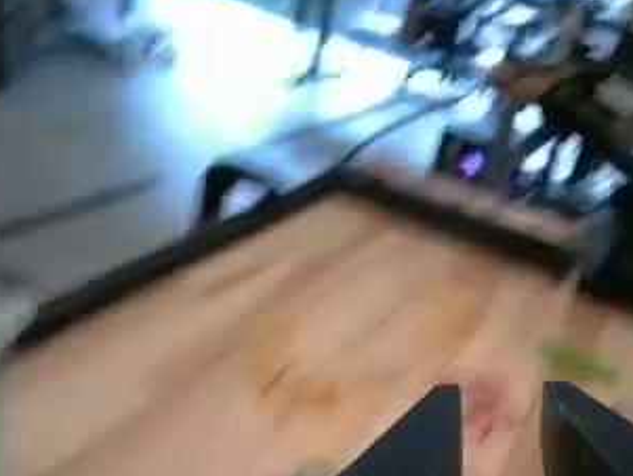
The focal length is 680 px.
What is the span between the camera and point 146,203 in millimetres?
2671

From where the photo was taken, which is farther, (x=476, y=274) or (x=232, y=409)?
(x=476, y=274)

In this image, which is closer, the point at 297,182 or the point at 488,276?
the point at 488,276

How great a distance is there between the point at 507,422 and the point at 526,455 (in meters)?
0.04

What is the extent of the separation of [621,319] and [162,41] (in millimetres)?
4126

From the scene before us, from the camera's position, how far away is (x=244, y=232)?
0.71 meters

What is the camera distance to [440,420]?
0.09m

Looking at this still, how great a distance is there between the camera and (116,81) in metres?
3.94

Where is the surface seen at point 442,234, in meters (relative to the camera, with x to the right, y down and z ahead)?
(0.149, -0.004, 0.792)

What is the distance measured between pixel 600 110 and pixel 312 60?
12.502 feet

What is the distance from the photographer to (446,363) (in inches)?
21.83

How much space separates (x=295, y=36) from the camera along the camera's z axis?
4.52 metres

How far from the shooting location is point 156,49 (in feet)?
14.40

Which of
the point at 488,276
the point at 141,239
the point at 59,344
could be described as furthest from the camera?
the point at 141,239

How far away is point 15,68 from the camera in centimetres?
363.0

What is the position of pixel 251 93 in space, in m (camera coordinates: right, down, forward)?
(-0.350, -0.829, 4.181)

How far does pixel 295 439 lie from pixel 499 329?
0.25 m

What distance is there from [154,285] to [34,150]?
2551 mm

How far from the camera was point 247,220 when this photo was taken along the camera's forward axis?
71.4 centimetres

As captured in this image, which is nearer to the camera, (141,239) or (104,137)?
(141,239)

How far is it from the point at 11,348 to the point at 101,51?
4081 millimetres

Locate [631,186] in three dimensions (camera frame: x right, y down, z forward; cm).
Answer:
(33.5, -5.7, 68.4)

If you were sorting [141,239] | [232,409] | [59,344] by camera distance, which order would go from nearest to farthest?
1. [232,409]
2. [59,344]
3. [141,239]
